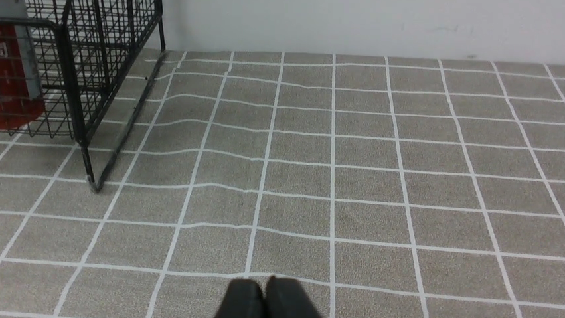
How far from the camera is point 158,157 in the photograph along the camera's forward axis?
0.43 meters

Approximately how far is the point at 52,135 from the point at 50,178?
50mm

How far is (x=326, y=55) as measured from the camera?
0.58 metres

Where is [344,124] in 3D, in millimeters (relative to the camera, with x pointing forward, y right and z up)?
(479, 49, 27)

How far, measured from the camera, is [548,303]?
341 mm

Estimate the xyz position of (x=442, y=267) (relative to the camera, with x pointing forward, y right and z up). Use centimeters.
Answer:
(35.7, 9.2, -6.3)

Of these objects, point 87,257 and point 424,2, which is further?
point 424,2

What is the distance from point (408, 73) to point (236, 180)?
0.735ft

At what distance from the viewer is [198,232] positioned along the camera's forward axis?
365 mm

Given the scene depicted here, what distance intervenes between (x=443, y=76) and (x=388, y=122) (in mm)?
100

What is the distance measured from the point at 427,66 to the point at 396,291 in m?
0.29

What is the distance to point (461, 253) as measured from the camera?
36.7cm

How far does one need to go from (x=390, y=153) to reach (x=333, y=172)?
51 mm

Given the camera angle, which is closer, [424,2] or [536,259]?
[536,259]

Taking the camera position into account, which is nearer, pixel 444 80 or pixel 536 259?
pixel 536 259

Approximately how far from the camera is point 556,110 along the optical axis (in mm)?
514

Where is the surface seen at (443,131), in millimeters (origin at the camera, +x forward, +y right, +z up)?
(478, 124, 21)

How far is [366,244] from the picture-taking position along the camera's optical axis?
1.204 feet

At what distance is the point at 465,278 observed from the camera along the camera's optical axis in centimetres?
35.1

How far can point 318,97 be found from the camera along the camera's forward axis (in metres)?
0.51

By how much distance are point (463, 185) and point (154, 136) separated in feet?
0.73
